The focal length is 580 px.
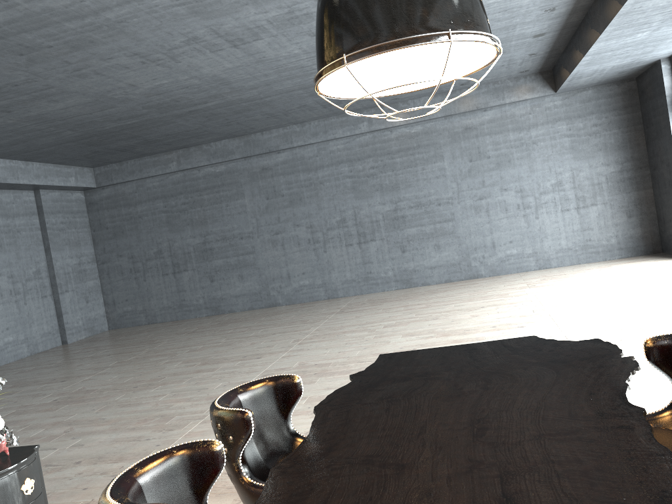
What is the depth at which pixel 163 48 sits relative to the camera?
7.46 meters

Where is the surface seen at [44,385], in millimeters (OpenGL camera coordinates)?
(-4659, -2227, -9295)

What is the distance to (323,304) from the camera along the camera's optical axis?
13.6m

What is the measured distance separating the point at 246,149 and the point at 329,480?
1311cm

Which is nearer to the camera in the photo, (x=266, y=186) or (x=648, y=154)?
(x=648, y=154)

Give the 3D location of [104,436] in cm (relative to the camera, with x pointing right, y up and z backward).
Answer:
(-237, -194, -595)

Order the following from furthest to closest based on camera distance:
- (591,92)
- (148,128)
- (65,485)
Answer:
(591,92) > (148,128) > (65,485)

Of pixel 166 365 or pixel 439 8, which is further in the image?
pixel 166 365

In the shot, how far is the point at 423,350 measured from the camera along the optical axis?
3360 millimetres

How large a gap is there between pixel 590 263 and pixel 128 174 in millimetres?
11462

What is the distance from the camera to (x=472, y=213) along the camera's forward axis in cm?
1344

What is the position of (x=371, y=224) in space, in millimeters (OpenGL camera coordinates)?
(859, 513, -13980)

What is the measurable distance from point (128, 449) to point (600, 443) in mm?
4717

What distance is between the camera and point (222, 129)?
13206 millimetres

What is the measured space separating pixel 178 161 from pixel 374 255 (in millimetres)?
5538

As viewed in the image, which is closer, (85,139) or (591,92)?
(85,139)

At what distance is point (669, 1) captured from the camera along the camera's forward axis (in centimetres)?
732

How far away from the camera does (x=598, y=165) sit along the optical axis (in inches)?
503

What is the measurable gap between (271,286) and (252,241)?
4.00 feet

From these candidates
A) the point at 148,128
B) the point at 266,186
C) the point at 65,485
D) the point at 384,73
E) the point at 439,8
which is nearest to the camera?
the point at 439,8

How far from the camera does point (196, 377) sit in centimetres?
802

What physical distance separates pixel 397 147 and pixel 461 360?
11133mm

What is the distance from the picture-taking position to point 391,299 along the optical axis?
40.9 ft
